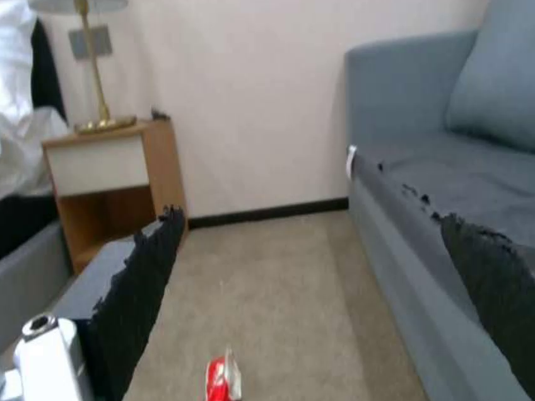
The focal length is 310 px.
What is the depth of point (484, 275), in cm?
9.5
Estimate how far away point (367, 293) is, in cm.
98.4
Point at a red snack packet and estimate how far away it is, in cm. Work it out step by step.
Position in the image: (223, 376)
Endpoints: (206, 382), (240, 386)
Size in the image = sqrt((240 - 206)^2 + (386 - 382)^2) = 34 px
Real size ≈ 8.3 cm
Depth = focal length * real size / size in the image = 310 * 8.3 / 34 = 75.7 cm
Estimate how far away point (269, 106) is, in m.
1.45
